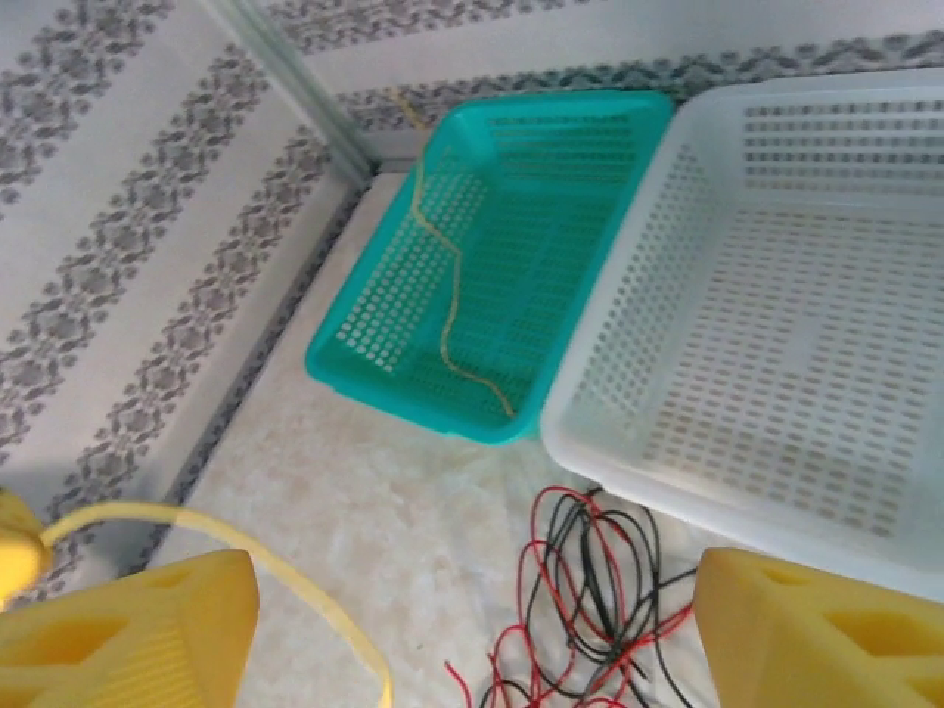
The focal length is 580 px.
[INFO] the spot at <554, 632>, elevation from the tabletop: 0 millimeters
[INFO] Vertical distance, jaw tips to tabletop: 376 millimeters
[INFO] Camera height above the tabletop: 464 millimeters
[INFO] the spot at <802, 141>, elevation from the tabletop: 64 millimeters
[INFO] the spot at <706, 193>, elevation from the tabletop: 47 millimeters
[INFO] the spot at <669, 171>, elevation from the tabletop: 100 millimeters
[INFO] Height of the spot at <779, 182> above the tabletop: 27 millimeters
